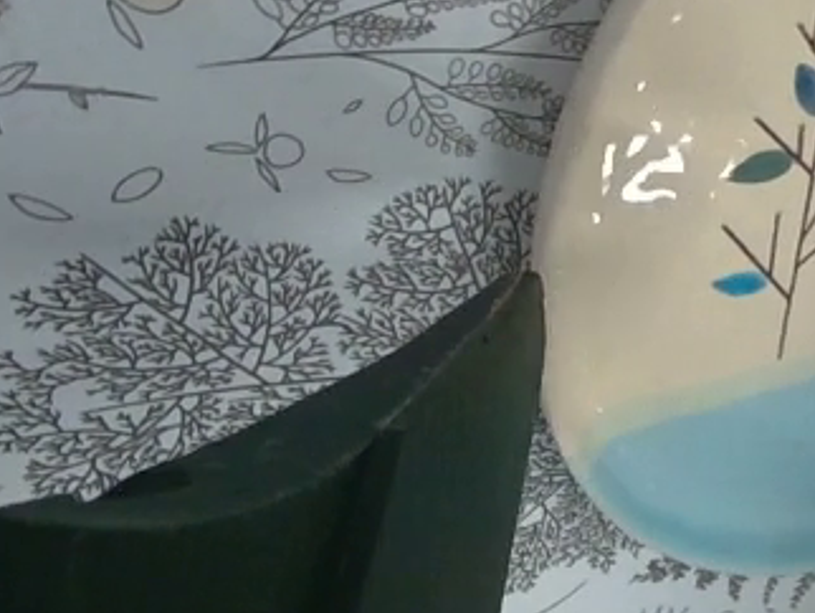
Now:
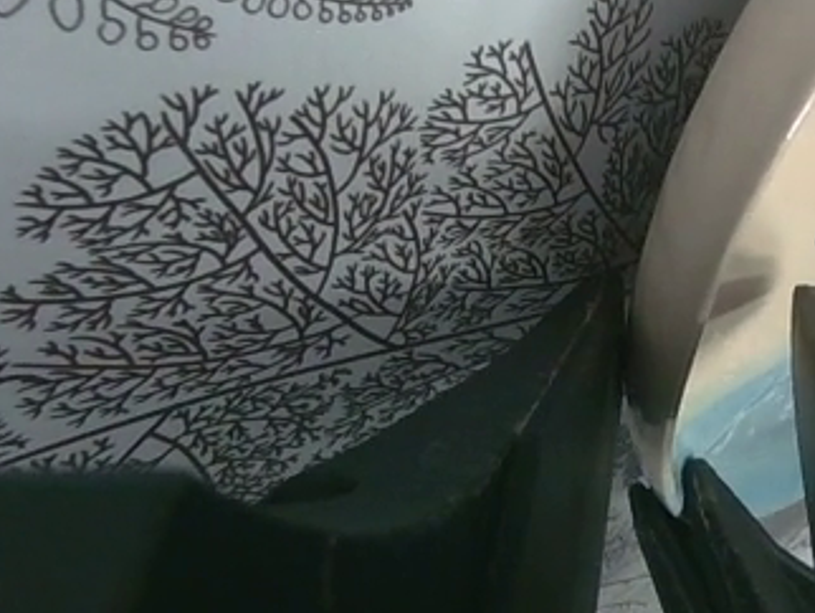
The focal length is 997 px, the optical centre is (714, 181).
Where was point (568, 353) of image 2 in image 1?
on the gripper
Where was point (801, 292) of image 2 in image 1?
moved
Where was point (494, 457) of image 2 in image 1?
on the gripper
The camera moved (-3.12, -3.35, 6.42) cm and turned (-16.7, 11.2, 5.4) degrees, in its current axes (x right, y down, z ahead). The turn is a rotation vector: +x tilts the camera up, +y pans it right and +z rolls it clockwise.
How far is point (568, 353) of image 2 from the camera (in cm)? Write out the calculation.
Match in image 1: it moves with the camera, so can't triangulate
Depth by eye ~ 10.9 cm
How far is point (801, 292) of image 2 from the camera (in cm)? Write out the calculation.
Match in image 1: it moved, so can't triangulate
Depth by eye ~ 13.6 cm
